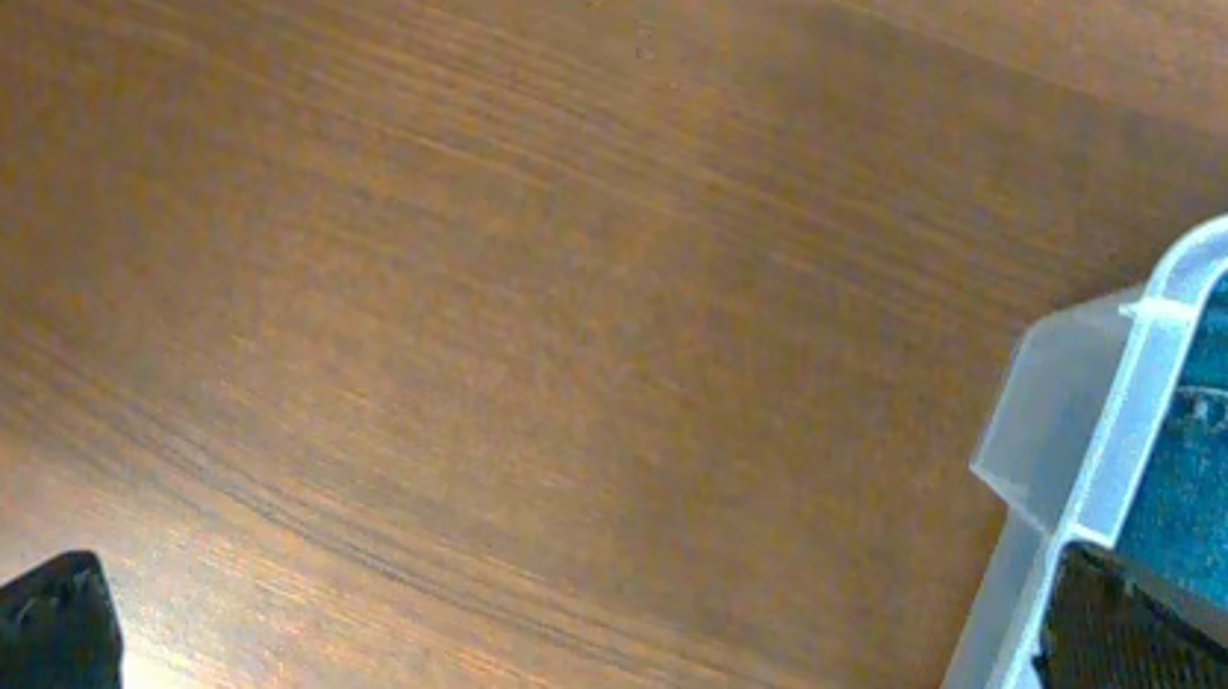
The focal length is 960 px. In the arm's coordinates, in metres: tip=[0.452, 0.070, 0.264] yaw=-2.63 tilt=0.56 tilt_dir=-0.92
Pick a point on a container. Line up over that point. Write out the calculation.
Container: pixel (1061, 454)
Where the gripper would land: (644, 422)
Offset right in the picture ≈ 0.107 m
Offset up in the picture ≈ 0.002 m
Picture right, in the arm's axes = (cos(yaw), sin(yaw)) = (cos(-2.63), sin(-2.63)) = (-0.872, -0.490)
Picture up, in the arm's axes = (-sin(yaw), cos(yaw)) = (0.490, -0.872)
Move = offset right × picture right + offset up × picture up = 0.107 × (-0.872, -0.490) + 0.002 × (0.490, -0.872) = (-0.092, -0.054) m
Goal = tip + move = (0.452, 0.070) + (-0.092, -0.054) = (0.360, 0.016) m
Distance to move = √((-0.092)² + (-0.054)²) = 0.107 m
Already lined up (within 0.02 m)? 0.107 ≥ 0.02, so no
